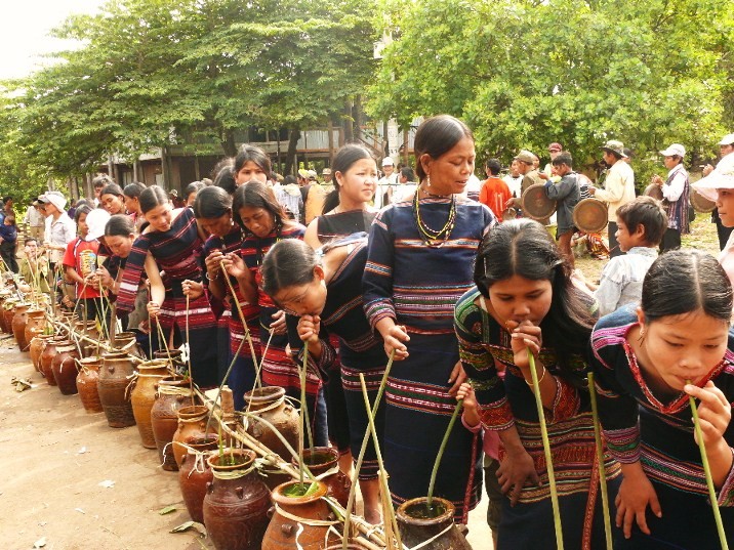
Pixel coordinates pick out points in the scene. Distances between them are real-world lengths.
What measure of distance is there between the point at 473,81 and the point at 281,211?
939cm

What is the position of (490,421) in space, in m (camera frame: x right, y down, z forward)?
(0.35, 0.41, 1.79)

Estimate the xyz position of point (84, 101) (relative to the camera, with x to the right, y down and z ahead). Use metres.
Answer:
(-7.81, -4.79, 17.47)

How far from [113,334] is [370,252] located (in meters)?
3.26

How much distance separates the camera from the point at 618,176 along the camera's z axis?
7371 millimetres

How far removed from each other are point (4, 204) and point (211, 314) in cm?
1304

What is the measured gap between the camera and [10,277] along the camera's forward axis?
10883 millimetres

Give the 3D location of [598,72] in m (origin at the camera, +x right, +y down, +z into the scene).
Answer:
(3.94, -3.46, 10.77)

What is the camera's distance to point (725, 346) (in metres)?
1.30

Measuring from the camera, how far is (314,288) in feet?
7.73

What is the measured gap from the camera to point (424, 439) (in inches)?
86.5

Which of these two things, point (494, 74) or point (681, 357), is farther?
point (494, 74)

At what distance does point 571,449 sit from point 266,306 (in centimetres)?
186

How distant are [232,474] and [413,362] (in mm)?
936

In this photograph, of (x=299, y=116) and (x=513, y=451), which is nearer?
(x=513, y=451)

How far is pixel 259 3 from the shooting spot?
1792 centimetres

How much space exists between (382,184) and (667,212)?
4443 mm

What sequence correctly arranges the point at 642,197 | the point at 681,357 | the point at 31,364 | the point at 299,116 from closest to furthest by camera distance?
the point at 681,357
the point at 642,197
the point at 31,364
the point at 299,116

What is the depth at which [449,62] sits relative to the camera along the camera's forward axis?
1136 centimetres

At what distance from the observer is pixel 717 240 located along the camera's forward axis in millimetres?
10062

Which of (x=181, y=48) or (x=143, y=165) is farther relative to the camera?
(x=143, y=165)

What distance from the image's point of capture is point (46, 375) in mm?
5961

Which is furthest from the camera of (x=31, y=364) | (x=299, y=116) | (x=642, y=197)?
(x=299, y=116)
